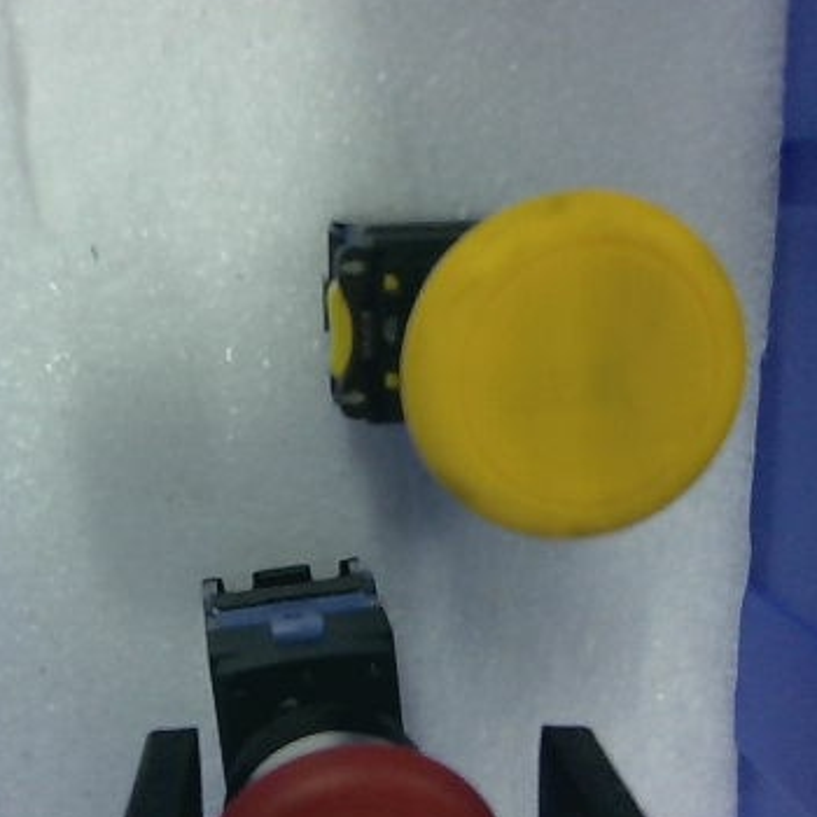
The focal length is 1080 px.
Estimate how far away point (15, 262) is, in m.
0.185
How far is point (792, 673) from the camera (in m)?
0.193
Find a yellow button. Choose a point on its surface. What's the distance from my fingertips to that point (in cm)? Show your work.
Where the fingertips would meet: at (368, 793), depth ≈ 16.0 cm
Yellow button: at (575, 332), depth ≈ 11.4 cm
Ahead = object depth − fingertip depth = 11.4 − 16.0 = -4.6 cm
Right of the fingertips ≈ 1.8 cm
Down from the fingertips ≈ -6.5 cm
Total distance = √(ahead² + right² + down²) = √((-4.6)² + 1.8² + (-6.5)²) = 8.2 cm
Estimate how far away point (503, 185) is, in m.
0.188
